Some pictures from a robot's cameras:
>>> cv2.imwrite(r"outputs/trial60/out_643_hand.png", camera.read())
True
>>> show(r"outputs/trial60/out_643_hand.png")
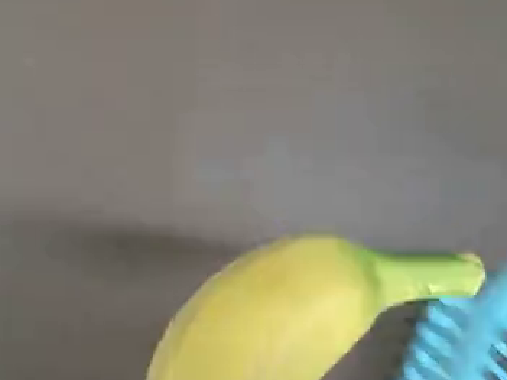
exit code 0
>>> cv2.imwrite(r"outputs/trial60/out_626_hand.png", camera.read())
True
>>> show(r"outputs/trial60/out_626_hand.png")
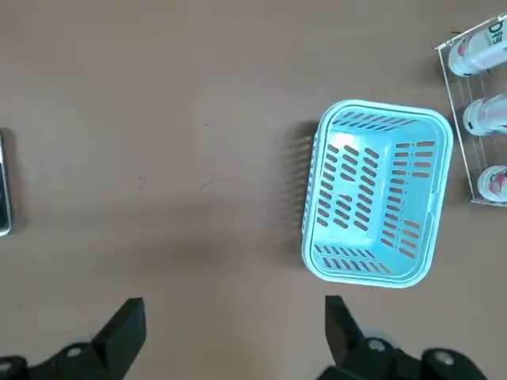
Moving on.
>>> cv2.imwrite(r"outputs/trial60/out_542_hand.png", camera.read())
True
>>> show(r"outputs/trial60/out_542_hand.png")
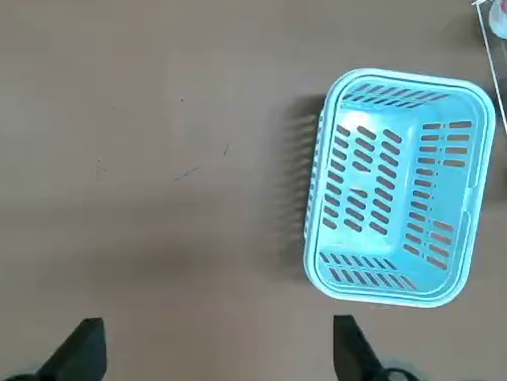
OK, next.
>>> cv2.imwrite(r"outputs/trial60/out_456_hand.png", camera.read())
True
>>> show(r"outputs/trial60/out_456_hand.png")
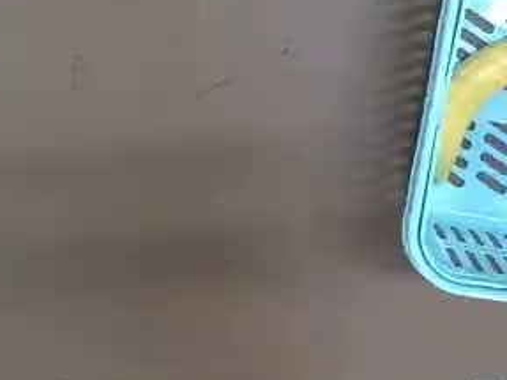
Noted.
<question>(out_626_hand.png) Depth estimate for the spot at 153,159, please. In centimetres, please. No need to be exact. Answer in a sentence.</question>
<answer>It's 59cm away.</answer>
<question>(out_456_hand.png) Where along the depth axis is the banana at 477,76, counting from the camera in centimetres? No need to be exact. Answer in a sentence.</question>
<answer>It's roughly 58cm from the lens.</answer>
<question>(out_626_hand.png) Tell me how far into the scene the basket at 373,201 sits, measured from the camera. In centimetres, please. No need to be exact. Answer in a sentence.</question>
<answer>I'd estimate 60cm.</answer>
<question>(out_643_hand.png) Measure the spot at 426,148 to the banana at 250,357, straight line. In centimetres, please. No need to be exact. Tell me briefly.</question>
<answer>Approximately 38cm.</answer>
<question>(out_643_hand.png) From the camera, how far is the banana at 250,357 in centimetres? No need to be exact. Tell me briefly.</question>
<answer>Roughly 12cm.</answer>
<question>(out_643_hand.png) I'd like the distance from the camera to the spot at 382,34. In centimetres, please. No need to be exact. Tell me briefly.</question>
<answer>Roughly 47cm from the viewpoint.</answer>
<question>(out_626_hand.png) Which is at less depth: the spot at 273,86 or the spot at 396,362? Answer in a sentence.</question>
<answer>The spot at 396,362 is closer.</answer>
